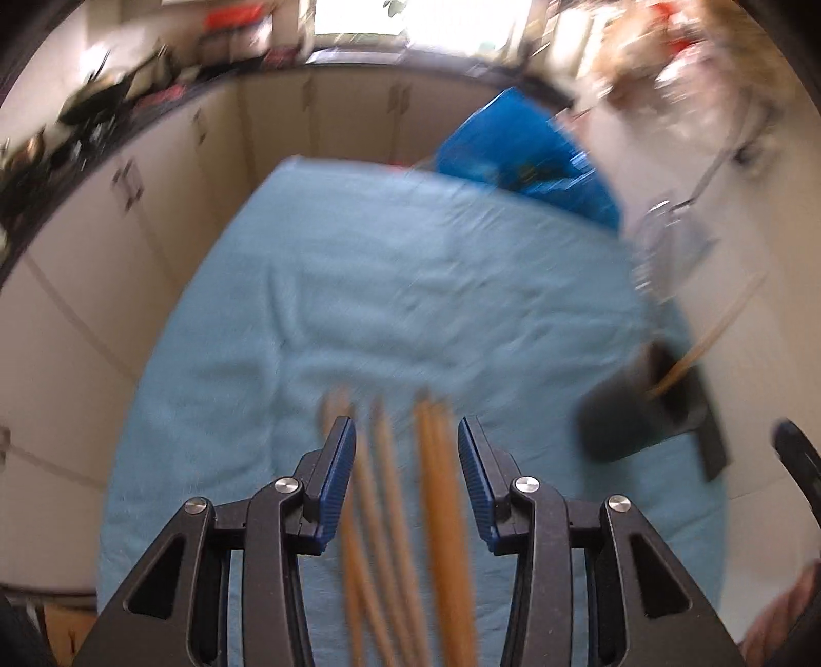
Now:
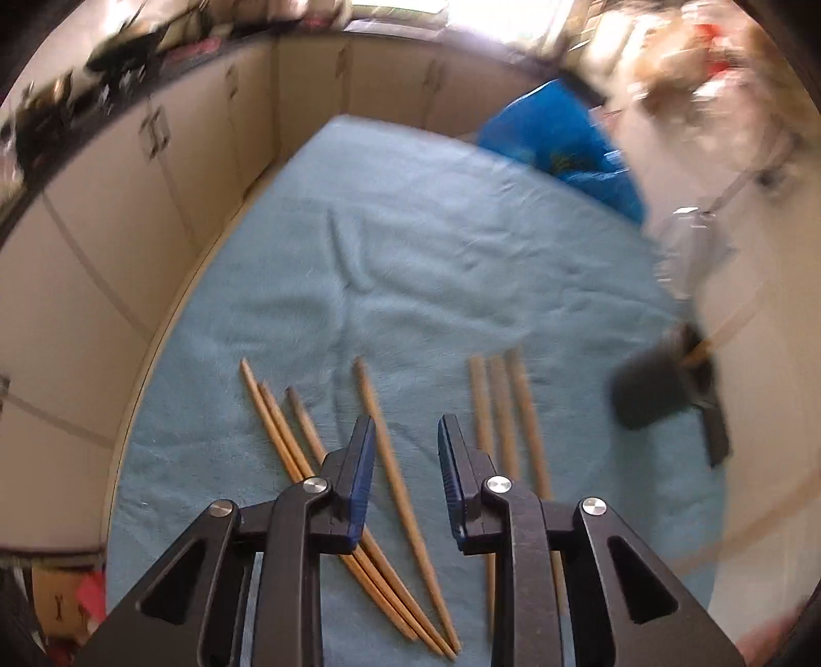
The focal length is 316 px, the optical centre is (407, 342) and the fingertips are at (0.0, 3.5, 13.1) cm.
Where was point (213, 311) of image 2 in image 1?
[165, 379]
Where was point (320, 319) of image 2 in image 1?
[258, 381]
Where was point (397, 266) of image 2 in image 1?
[333, 318]
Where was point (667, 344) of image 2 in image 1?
[631, 370]
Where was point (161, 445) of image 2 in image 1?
[130, 501]
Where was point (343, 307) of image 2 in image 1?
[278, 367]
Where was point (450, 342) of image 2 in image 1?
[386, 394]
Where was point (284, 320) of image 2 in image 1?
[225, 384]
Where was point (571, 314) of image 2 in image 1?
[529, 344]
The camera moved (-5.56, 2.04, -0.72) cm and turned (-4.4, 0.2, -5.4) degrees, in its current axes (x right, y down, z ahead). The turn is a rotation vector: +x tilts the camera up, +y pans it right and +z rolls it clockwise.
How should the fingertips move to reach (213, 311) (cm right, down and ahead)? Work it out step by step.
In image 1: (165, 379)
Lens distortion: too large to triangulate
Depth ≈ 22.6 cm
Right of the camera ≈ -16.2 cm
Down from the camera ≈ -2.6 cm
From the fingertips = (right, down, depth) − fingertips = (-16.2, -2.6, 22.6) − (0.0, 3.5, 13.1) = (-16.2, -6.1, 9.5) cm
Between the fingers? no
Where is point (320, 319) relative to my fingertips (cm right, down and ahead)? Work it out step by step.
In image 1: (258, 381)
Lens distortion: too large to triangulate
Depth ≈ 24.4 cm
Right of the camera ≈ -6.9 cm
Down from the camera ≈ -1.8 cm
From the fingertips = (right, down, depth) − fingertips = (-6.9, -1.8, 24.4) − (0.0, 3.5, 13.1) = (-6.9, -5.3, 11.3) cm
Between the fingers? no
